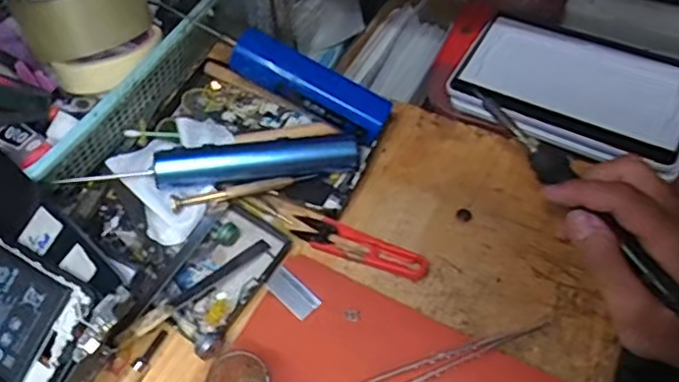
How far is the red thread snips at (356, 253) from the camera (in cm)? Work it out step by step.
Edges: (290, 230), (427, 275)
Actual size: about 10.5 cm
Size in pixels = sqrt((427 - 290)^2 + (275 - 230)^2) = 144 px
Focal length: about 610 px
Depth = focal length * actual size / size in pixels = 610 * 10.5 / 144 = 44.5 cm
